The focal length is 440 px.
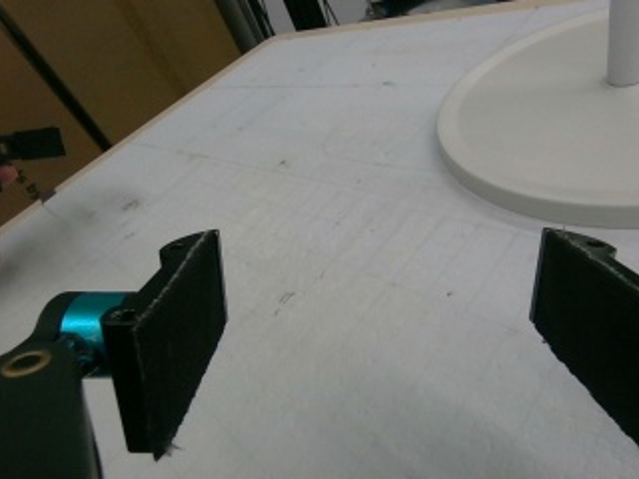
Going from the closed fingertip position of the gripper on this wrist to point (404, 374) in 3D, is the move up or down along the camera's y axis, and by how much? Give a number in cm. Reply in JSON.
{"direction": "down", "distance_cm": 4.6}

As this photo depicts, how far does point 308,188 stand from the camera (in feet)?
0.98

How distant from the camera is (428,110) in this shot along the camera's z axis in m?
0.31

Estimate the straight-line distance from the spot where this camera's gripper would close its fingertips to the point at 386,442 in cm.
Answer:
7.7

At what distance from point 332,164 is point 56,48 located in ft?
5.69

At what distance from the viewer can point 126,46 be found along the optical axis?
1712 mm

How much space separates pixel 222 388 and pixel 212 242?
0.12 meters

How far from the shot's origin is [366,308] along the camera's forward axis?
0.20 meters

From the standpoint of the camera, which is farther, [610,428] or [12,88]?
[12,88]

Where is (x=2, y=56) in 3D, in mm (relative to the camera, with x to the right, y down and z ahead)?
(-1098, -635, 1530)

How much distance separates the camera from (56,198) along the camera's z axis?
49.9 cm

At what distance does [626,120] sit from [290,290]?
18.7 cm

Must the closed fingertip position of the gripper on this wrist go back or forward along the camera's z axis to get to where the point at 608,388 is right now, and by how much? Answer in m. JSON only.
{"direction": "back", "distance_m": 0.036}

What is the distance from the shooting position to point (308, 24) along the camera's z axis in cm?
143.6

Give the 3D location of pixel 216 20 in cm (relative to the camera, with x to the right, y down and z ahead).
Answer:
(-44.2, -94.3, 187.5)

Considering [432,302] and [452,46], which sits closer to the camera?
[432,302]

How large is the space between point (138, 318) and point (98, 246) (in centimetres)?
33.1

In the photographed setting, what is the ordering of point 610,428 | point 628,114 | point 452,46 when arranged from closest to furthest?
point 610,428
point 628,114
point 452,46

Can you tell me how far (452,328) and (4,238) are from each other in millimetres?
492

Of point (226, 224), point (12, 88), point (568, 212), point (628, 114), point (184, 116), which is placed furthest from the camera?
point (12, 88)

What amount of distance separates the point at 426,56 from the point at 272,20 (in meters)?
1.20

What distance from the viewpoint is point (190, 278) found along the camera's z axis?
88mm

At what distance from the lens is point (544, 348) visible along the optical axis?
15.3cm

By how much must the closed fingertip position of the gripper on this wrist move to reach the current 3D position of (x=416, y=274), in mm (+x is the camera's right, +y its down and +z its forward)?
(33, 10, 91)

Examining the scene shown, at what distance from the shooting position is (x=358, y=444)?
0.510ft

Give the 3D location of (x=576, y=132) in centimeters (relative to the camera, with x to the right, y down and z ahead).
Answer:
(13.0, -5.4, 21.4)

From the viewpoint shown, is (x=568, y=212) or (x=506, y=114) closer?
(x=568, y=212)
